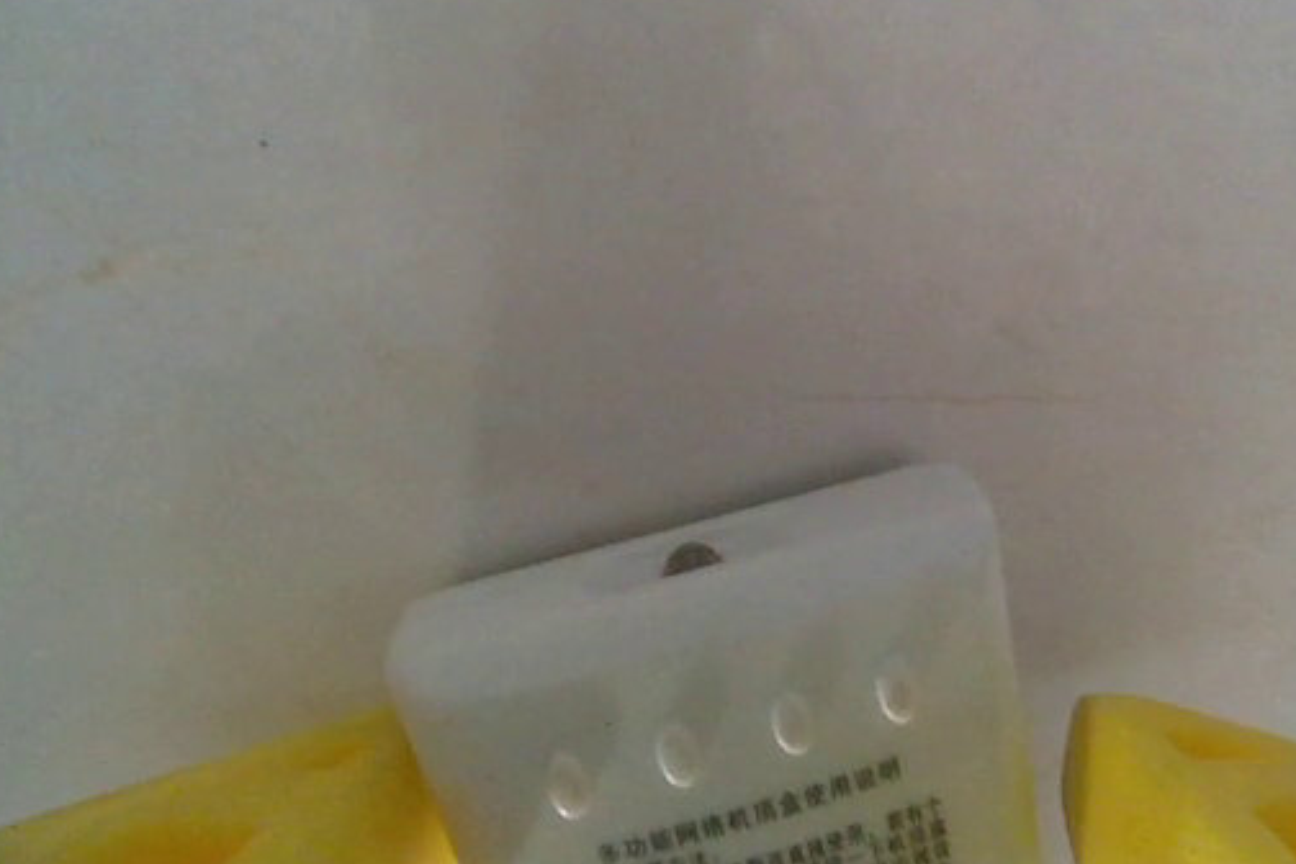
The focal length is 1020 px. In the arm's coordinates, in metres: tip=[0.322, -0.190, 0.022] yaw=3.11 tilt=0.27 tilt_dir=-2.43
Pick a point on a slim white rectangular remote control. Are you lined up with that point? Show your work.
Slim white rectangular remote control: at (721, 747)
Spot straight below the gripper: (763, 747)
Error right in the picture ≈ -0.006 m
Error up in the picture ≈ 0.010 m
Picture right, in the arm's axes = (cos(yaw), sin(yaw)) = (cos(3.11), sin(3.11)) = (-1.000, 0.032)
Picture up, in the arm's axes = (-sin(yaw), cos(yaw)) = (-0.032, -1.000)
Move = error right × picture right + error up × picture up = -0.006 × (-1.000, 0.032) + 0.010 × (-0.032, -1.000) = (0.006, -0.010) m
New position = tip + move = (0.322, -0.190) + (0.006, -0.010) = (0.328, -0.200) m
Distance to move = √(0.006² + (-0.010)²) = 0.012 m
Lined up (within 0.02 m)? 0.012 < 0.02, so yes
